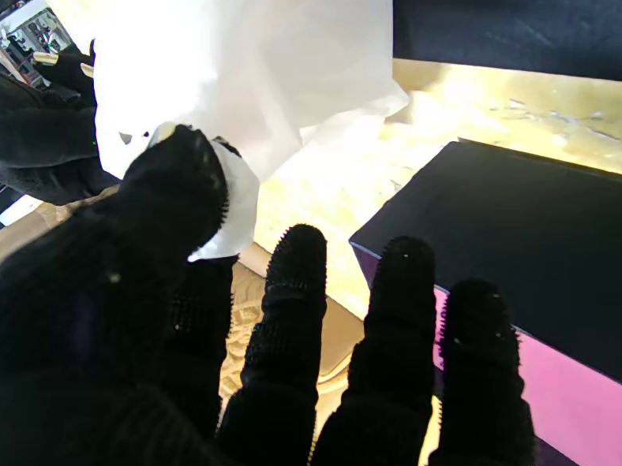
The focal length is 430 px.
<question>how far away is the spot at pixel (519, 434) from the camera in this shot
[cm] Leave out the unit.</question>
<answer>11.0</answer>
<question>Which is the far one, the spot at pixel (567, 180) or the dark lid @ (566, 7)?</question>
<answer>spot at pixel (567, 180)</answer>
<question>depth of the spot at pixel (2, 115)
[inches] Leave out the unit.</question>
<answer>7.2</answer>
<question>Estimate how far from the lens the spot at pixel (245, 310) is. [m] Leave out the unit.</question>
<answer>0.608</answer>
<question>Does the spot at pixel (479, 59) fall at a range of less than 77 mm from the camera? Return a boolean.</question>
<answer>false</answer>
